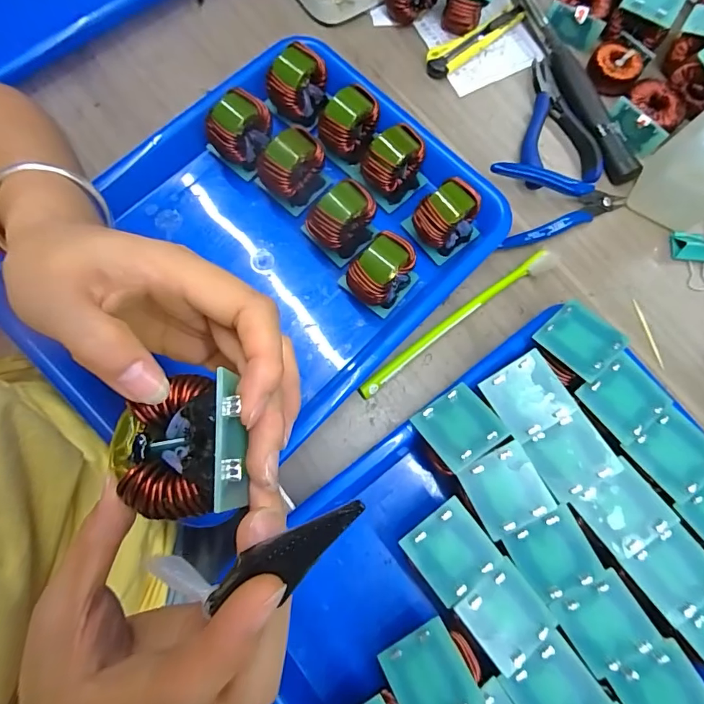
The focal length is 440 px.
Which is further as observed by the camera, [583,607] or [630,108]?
[630,108]

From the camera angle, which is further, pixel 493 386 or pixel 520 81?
pixel 520 81

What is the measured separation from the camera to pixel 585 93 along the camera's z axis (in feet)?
1.264

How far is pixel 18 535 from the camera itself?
0.779 ft

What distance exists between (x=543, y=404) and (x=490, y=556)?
3.91 inches

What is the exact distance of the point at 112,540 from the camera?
0.150 meters

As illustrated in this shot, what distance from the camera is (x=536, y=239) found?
357mm

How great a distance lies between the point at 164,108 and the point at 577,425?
1.390ft

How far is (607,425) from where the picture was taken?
0.290m

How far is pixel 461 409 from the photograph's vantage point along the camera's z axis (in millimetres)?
285

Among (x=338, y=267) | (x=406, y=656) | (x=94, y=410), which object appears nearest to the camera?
(x=406, y=656)

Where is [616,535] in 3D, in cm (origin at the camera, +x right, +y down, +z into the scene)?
(16.2, 11.2, 27.0)

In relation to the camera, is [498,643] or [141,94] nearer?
[498,643]

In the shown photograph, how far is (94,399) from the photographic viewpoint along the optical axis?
11.64 inches

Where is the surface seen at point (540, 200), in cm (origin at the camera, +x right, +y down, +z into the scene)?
(16.5, -13.2, 38.4)

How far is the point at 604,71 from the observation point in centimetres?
38.7

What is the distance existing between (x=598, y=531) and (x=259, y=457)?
9.21 inches

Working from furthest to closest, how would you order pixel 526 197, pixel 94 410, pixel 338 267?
pixel 526 197, pixel 338 267, pixel 94 410

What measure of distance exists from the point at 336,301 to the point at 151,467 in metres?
0.218

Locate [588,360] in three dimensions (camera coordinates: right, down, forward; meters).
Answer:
(0.157, 0.006, 0.293)

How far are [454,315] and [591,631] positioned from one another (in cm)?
21.9

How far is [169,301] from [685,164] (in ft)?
1.233

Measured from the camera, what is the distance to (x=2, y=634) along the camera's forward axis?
215 mm
